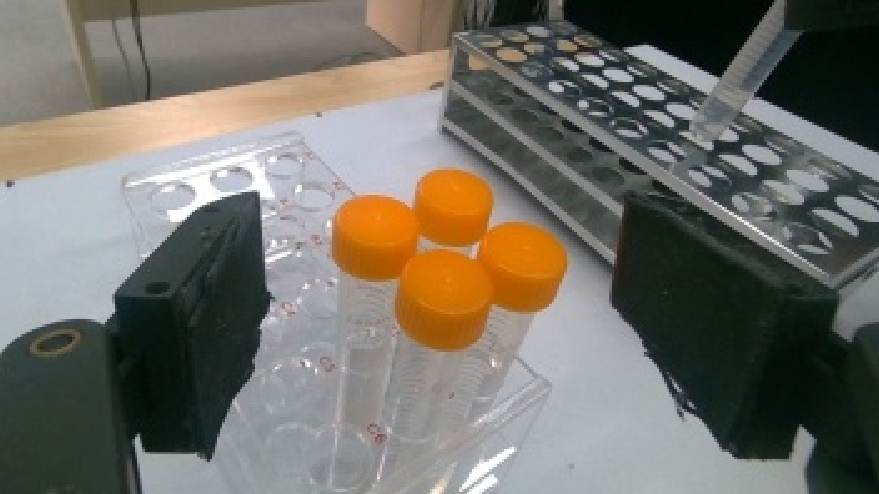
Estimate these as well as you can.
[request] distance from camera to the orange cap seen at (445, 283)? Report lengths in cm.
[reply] Measured from the camera, the orange cap seen at (445, 283) is 11.6 cm away.
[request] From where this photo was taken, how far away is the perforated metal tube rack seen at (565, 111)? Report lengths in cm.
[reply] The distance between the lens and the perforated metal tube rack seen at (565, 111) is 29.4 cm.
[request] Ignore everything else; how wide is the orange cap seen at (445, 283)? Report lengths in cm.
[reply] The real-world width of the orange cap seen at (445, 283) is close to 1.9 cm.
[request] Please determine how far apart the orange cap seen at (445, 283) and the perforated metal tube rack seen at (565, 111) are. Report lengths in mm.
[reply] From the orange cap seen at (445, 283) to the perforated metal tube rack seen at (565, 111) it is 210 mm.
